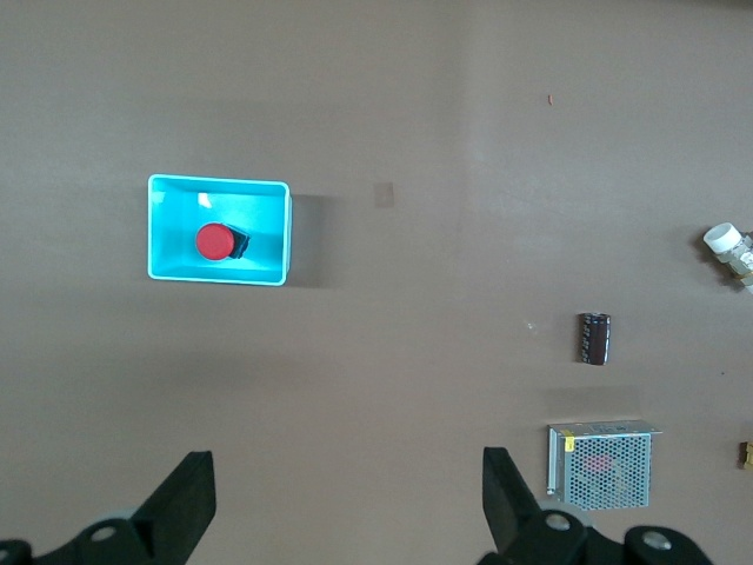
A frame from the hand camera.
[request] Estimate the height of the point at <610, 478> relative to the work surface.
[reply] 1.3 inches
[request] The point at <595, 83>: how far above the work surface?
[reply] 0.0 inches
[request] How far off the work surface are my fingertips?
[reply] 15.7 inches
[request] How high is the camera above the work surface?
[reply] 21.9 inches
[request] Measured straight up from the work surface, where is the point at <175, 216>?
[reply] 0.7 inches
